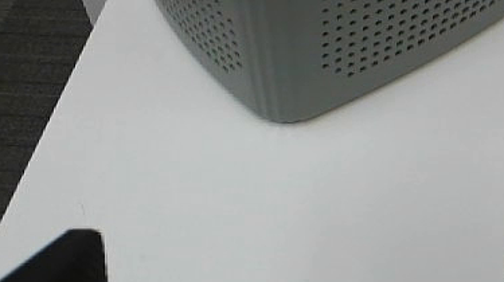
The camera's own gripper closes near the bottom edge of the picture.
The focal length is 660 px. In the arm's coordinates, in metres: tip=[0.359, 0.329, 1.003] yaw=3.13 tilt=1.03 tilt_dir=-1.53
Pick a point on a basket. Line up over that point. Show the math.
Basket: at (307, 0)
Spot straight below the gripper: below the picture
Offset right in the picture ≈ -0.009 m
Offset up in the picture ≈ 0.239 m
Picture right, in the arm's axes = (cos(yaw), sin(yaw)) = (cos(3.13), sin(3.13)) = (-1.000, 0.012)
Picture up, in the arm's axes = (-sin(yaw), cos(yaw)) = (-0.012, -1.000)
Move = offset right × picture right + offset up × picture up = -0.009 × (-1.000, 0.012) + 0.239 × (-0.012, -1.000) = (0.006, -0.239) m
Target = tip + move = (0.359, 0.329) + (0.006, -0.239) = (0.365, 0.090) m
Distance to move = √(0.006² + (-0.239)²) = 0.239 m
Lined up before moving (within 0.02 m)? 0.239 ≥ 0.02, so no
